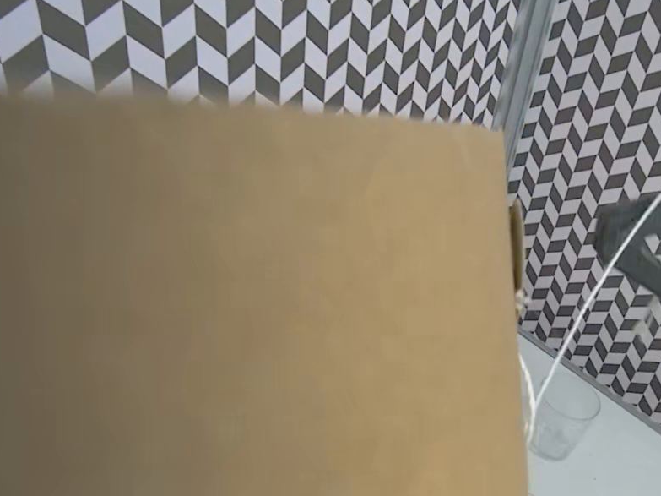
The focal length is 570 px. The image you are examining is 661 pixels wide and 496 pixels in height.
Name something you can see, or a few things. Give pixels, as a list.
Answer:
- clear cup (566, 423)

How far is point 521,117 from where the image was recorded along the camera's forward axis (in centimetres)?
77.1

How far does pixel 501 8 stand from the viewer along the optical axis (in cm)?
70.0

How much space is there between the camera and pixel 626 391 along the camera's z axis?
2.373ft

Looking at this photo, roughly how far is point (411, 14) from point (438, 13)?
0.040 meters

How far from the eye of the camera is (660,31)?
61.6 cm

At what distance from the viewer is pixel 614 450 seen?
0.618 m

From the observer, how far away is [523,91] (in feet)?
2.476

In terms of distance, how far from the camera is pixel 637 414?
0.695m

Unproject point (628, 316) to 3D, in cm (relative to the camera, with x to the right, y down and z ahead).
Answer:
(40.4, 8.1, 70.0)

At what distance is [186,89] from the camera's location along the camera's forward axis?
518 millimetres

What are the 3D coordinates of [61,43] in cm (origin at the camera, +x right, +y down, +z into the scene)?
(-16.3, -11.6, 45.7)

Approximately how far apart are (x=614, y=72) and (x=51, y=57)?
558 mm

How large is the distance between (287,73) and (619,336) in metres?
0.519
